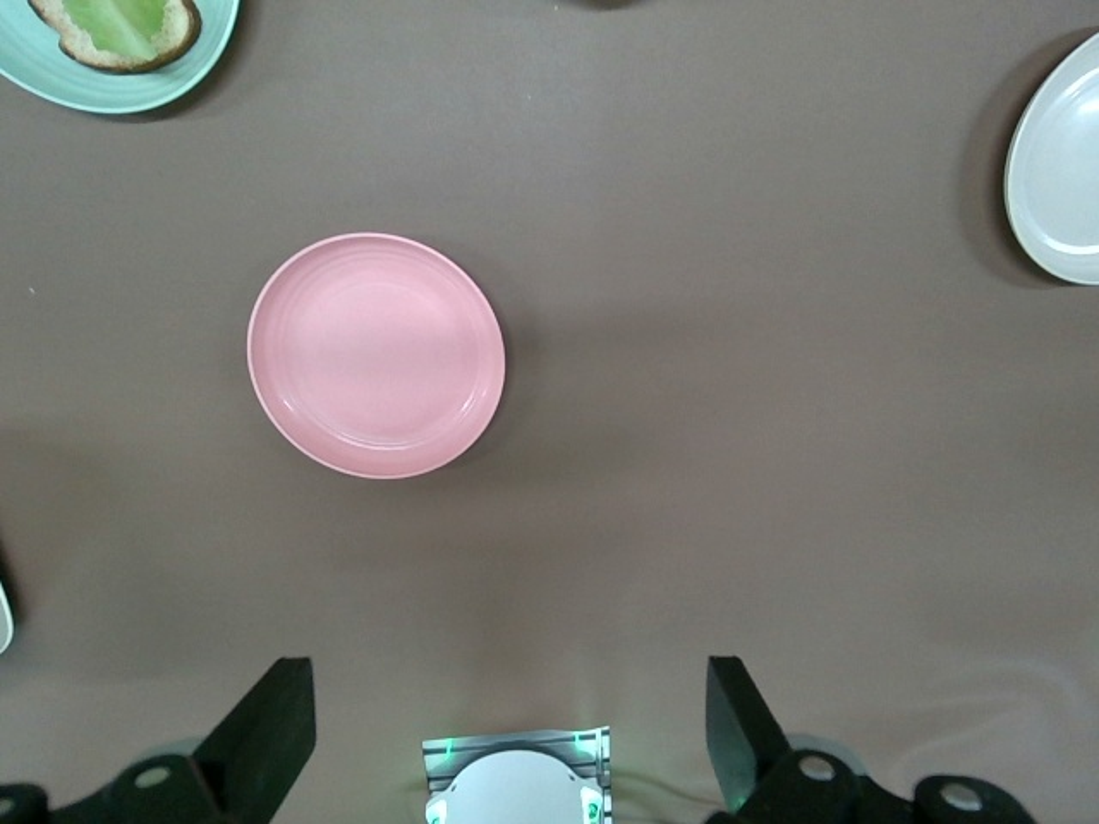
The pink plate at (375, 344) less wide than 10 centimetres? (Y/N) N
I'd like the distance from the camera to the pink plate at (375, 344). It's roughly 53.8 centimetres from the lens.
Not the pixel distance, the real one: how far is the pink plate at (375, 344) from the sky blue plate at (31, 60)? They're about 28.8 centimetres apart.
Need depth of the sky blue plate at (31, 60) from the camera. About 44.4 centimetres from the camera.
